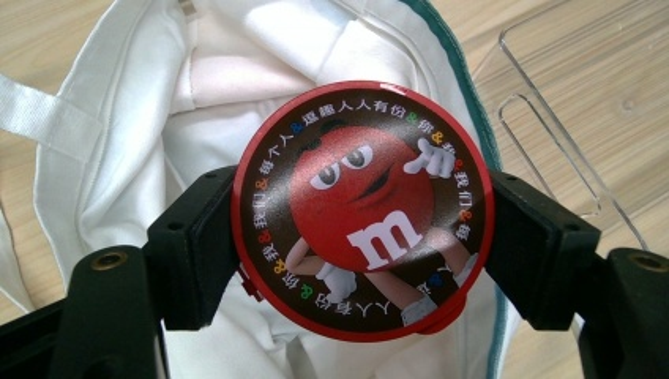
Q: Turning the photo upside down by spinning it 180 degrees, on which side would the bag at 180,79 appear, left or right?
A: Right
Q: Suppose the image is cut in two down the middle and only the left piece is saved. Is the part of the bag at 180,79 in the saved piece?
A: Yes
